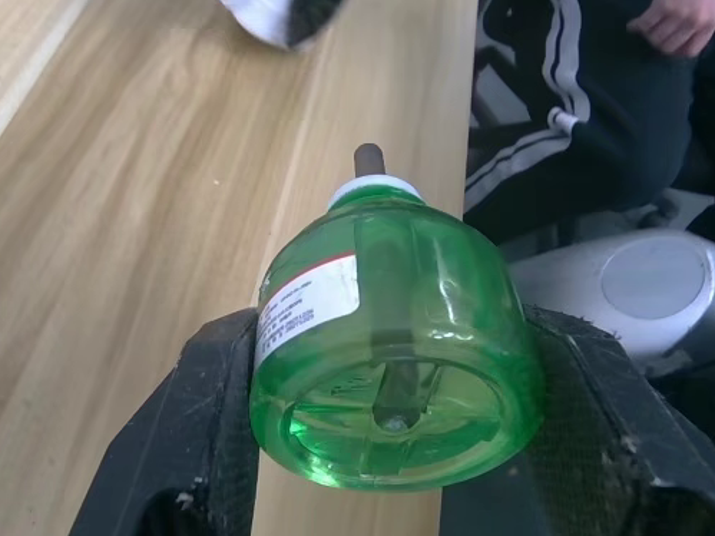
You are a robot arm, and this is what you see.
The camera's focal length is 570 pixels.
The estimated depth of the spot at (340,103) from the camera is 34.7 cm.
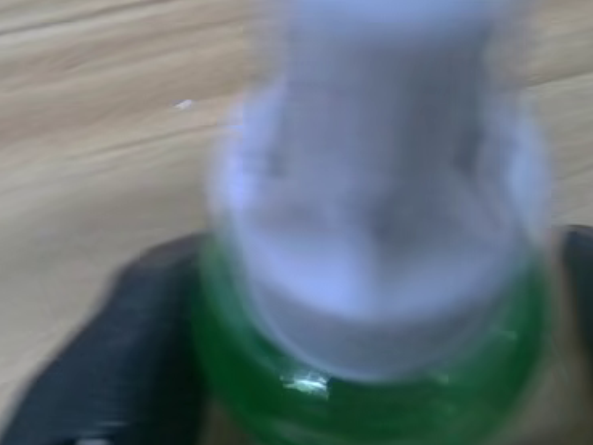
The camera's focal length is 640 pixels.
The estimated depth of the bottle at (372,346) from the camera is 6.3 cm.
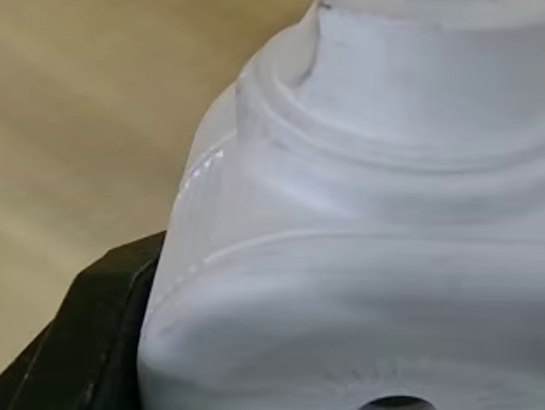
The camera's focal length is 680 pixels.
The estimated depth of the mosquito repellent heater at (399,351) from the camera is 6.4 cm.
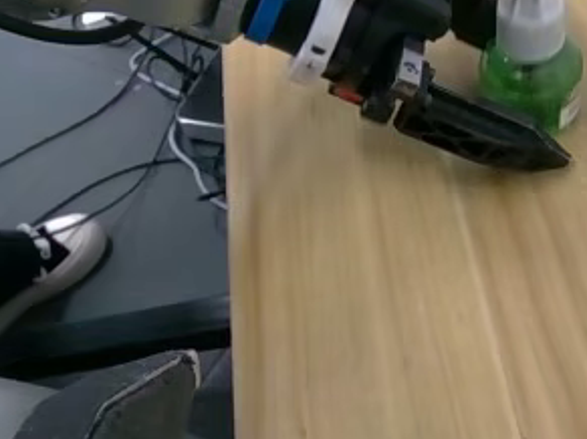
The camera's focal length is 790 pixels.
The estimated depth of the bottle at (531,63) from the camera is 31.4 cm.
